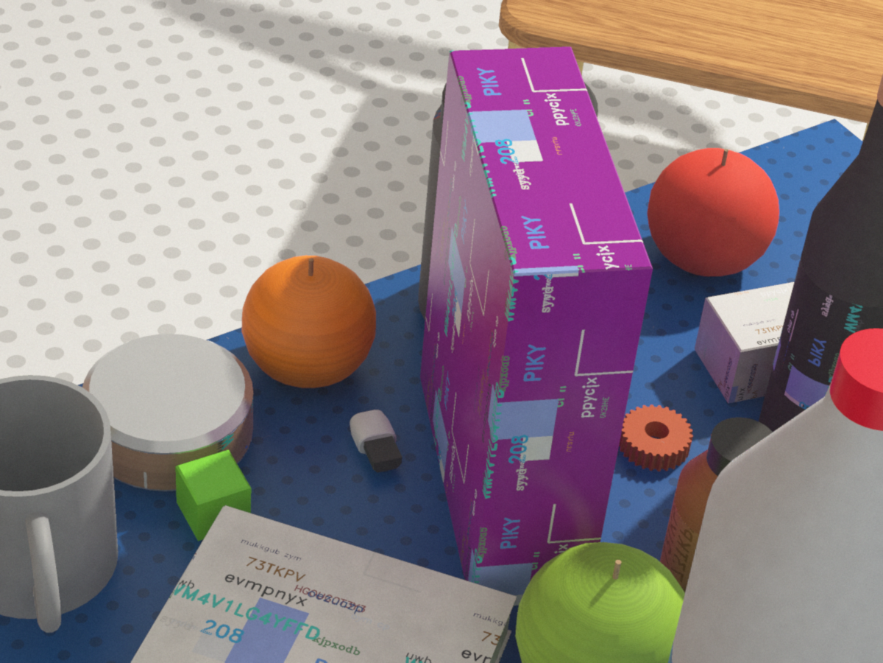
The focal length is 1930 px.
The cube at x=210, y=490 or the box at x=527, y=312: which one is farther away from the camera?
The cube lies farther out.

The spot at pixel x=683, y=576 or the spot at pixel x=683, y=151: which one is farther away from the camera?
The spot at pixel x=683, y=151 lies farther out.

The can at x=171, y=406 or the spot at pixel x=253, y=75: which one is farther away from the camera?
The spot at pixel x=253, y=75 lies farther out.

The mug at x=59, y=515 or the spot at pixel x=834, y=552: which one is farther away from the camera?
The mug at x=59, y=515 lies farther out.

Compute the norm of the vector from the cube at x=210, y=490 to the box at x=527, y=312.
roughly 21.4 cm

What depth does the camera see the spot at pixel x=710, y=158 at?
The camera is 108.1 cm from the spot at pixel x=710, y=158.

